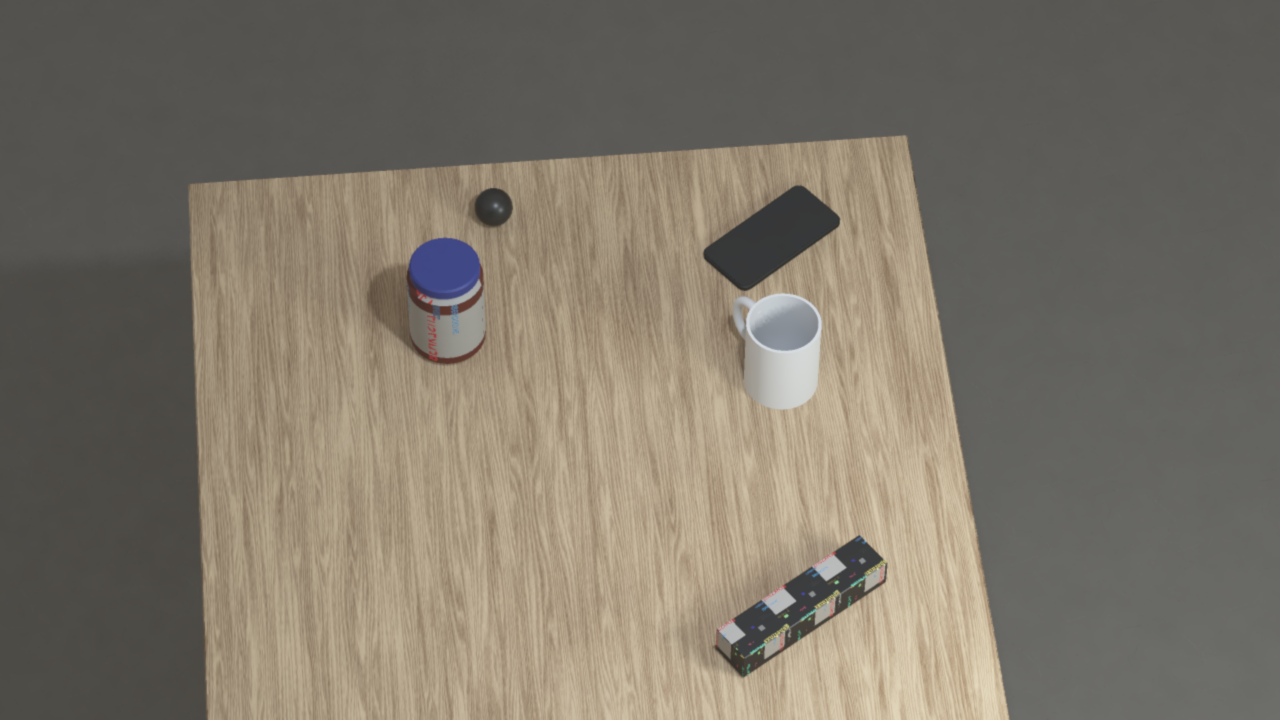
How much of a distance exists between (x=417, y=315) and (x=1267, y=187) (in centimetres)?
154.9

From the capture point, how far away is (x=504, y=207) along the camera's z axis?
4.474 m

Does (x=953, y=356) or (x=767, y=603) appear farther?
(x=953, y=356)

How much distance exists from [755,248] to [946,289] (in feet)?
2.920

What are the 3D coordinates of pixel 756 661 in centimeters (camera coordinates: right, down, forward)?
(11.9, 30.8, 413.9)

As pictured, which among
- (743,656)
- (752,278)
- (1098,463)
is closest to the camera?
(743,656)

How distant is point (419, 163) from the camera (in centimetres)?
544.6

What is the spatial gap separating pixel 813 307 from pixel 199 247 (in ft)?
2.284

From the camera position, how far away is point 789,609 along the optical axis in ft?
13.622

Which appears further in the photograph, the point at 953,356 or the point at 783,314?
the point at 953,356

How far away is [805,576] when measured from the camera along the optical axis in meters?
4.177

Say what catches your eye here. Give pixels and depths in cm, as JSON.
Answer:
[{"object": "phone", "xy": [771, 237], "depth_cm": 448.5}, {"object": "box", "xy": [801, 606], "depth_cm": 415.4}]

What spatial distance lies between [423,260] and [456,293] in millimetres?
54

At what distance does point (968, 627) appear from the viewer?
164.74 inches

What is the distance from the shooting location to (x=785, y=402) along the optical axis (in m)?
4.343

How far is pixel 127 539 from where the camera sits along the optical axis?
5.073m

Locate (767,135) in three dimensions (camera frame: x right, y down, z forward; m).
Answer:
(0.172, -0.303, 5.480)

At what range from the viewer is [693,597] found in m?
4.205
